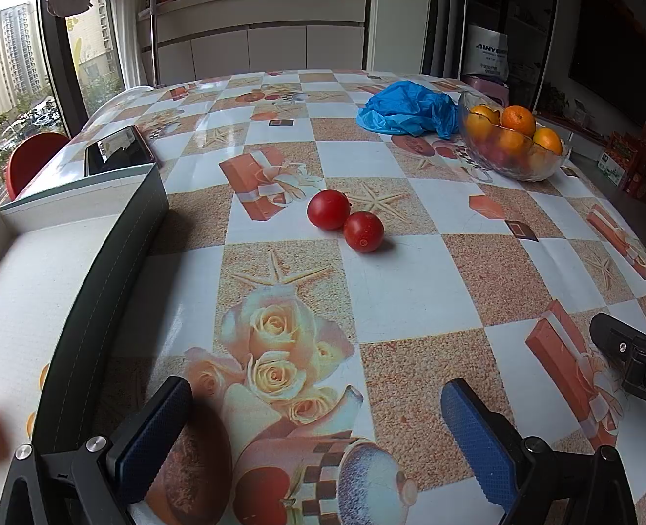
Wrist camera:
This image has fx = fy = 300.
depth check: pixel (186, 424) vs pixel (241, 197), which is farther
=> pixel (241, 197)
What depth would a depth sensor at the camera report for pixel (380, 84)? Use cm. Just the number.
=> 44.8
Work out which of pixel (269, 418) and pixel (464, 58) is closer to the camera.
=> pixel (269, 418)
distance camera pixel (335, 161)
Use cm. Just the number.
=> 23.4
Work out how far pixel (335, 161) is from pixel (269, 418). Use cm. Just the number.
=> 19.5
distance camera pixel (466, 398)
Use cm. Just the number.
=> 8.5
